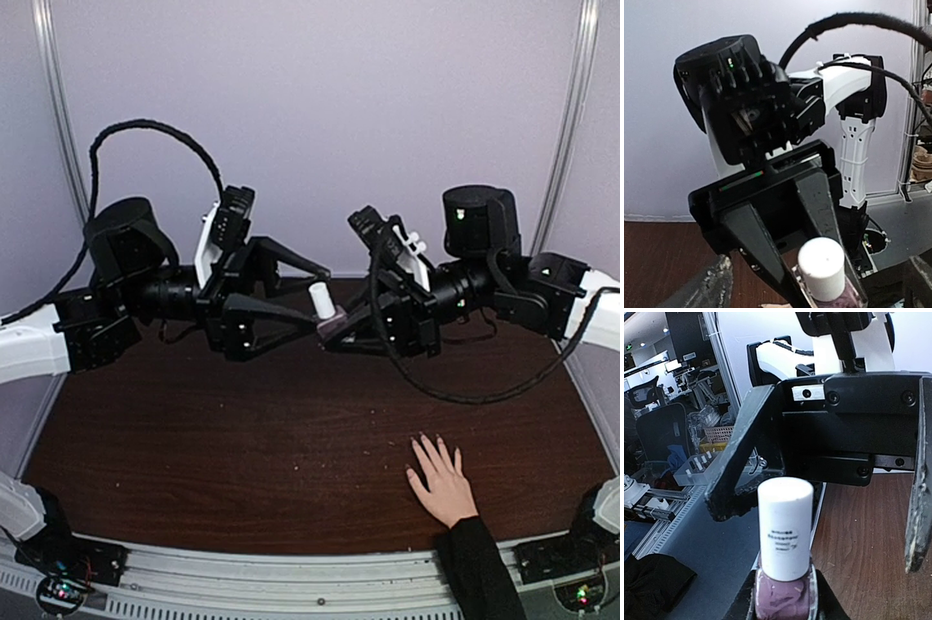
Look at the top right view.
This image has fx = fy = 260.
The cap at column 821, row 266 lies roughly 2 centimeters from the fingertips.
